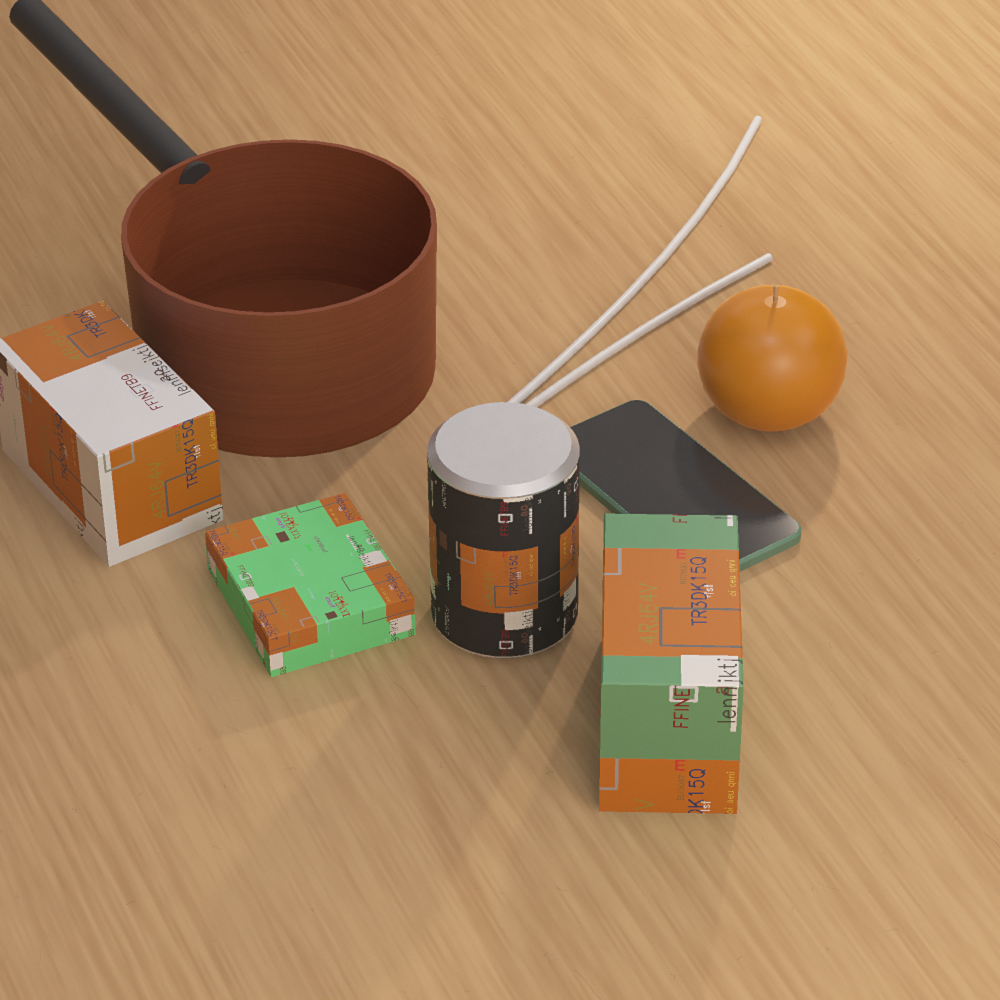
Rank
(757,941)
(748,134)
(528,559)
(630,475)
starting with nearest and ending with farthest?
(757,941) → (528,559) → (630,475) → (748,134)

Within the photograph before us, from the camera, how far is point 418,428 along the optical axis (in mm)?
1771

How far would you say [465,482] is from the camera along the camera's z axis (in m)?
1.558

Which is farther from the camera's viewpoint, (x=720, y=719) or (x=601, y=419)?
(x=601, y=419)

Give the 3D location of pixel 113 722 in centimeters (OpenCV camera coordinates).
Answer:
(-18.8, 10.8, 158.8)

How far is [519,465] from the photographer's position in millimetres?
1566

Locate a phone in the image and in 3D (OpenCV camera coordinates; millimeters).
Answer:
(674, 478), at (92, -11, 1722)

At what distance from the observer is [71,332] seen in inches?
67.63

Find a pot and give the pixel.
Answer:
(270, 259)

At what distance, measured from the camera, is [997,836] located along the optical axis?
1522 mm

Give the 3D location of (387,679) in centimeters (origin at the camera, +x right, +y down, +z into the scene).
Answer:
(-5.6, 8.9, 161.1)

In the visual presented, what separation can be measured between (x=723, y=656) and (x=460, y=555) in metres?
0.155

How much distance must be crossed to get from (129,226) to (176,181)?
54 millimetres

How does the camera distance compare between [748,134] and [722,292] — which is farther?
[748,134]

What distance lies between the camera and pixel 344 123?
2014 mm

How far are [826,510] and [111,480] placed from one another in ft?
1.226

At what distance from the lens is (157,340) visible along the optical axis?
1737 millimetres

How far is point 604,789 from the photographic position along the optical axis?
5.011 ft

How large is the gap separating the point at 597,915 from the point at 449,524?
0.212 meters
